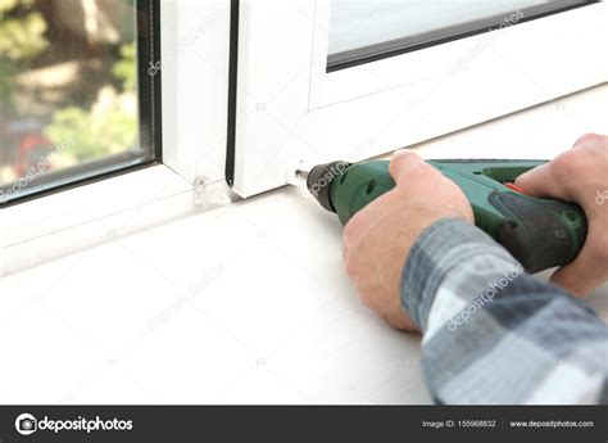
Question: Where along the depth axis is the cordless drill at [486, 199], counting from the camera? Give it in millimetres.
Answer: 1006 mm

